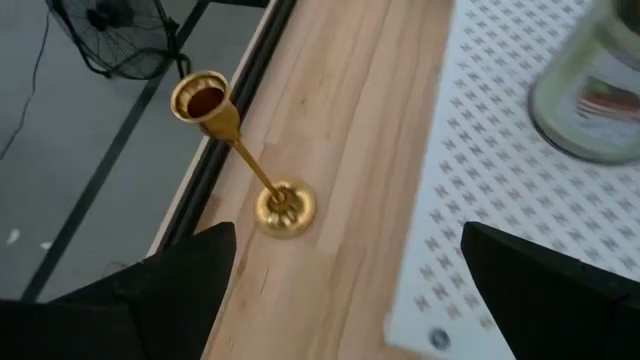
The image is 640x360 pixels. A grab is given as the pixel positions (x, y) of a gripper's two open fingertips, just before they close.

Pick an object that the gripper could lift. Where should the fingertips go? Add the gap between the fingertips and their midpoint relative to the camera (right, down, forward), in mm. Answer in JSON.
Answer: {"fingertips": [[186, 156], [262, 105]], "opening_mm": 54, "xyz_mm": [-59, -32, 197]}

